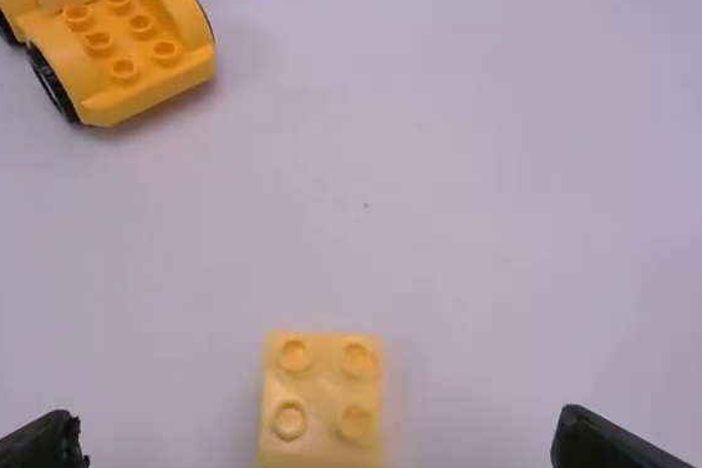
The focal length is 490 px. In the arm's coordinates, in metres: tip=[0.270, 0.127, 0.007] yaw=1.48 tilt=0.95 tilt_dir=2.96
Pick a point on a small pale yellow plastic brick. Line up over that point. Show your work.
Small pale yellow plastic brick: at (322, 426)
Going straight down, the gripper lands at: (305, 453)
Error right in the image ≈ 0.005 m
Error up in the image ≈ 0.005 m
Image right, in the arm's axes = (cos(yaw), sin(yaw)) = (cos(1.48), sin(1.48)) = (0.091, 0.996)
Image up, in the arm's axes = (-sin(yaw), cos(yaw)) = (-0.996, 0.091)
Move = error right × image right + error up × image up = 0.005 × (0.091, 0.996) + 0.005 × (-0.996, 0.091) = (-0.005, 0.005) m
Goal = tip + move = (0.270, 0.127) + (-0.005, 0.005) = (0.265, 0.132) m
Length of the move = √((-0.005)² + 0.005²) = 0.007 m
Lined up before the move (within 0.02 m)? 0.007 < 0.02, so yes
